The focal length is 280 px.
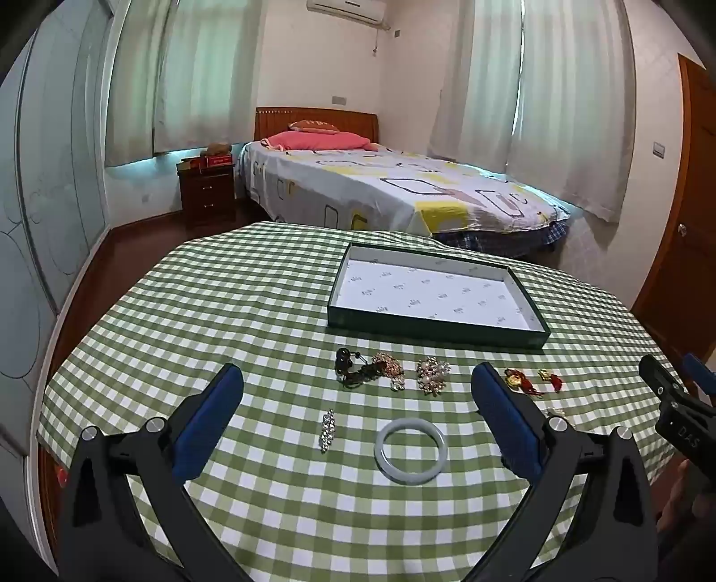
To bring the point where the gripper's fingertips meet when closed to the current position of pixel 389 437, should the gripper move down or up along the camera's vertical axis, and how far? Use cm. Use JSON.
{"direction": "down", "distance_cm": 10.7}

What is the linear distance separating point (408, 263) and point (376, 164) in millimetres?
1022

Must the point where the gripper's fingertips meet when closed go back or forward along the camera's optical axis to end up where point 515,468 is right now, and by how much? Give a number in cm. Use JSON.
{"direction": "back", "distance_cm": 6.7}

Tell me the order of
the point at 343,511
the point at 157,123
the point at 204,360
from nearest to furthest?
the point at 343,511
the point at 204,360
the point at 157,123

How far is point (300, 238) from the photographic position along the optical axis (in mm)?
595

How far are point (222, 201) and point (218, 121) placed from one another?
734 mm

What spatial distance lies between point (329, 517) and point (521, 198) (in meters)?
1.606

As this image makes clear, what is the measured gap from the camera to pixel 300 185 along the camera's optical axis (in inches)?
46.75

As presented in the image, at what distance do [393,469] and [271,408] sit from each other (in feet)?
0.438

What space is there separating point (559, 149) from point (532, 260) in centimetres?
83.8

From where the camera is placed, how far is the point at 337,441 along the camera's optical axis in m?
0.229

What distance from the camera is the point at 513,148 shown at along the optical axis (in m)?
1.562

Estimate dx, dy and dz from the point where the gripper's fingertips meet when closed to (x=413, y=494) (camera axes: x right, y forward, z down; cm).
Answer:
(4.8, 5.6, 14.1)

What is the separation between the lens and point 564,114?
1104mm

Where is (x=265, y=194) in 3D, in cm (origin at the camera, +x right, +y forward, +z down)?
(-59.6, 163.0, -60.6)

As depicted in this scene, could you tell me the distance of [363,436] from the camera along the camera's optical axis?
0.236 metres

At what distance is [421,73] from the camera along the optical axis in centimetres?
198.2

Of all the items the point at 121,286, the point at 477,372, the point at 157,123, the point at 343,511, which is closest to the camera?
the point at 477,372

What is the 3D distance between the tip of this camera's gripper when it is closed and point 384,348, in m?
0.219

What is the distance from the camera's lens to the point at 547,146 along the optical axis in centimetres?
130.0

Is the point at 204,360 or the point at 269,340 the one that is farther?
the point at 269,340

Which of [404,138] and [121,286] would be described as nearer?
[121,286]

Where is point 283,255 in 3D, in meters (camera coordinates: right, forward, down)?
(-0.147, 0.530, -0.066)

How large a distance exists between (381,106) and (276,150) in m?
1.511

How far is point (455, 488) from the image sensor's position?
0.189m

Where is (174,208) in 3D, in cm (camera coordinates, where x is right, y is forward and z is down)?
(-165.3, 200.6, -72.4)

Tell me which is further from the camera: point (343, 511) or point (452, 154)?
point (452, 154)
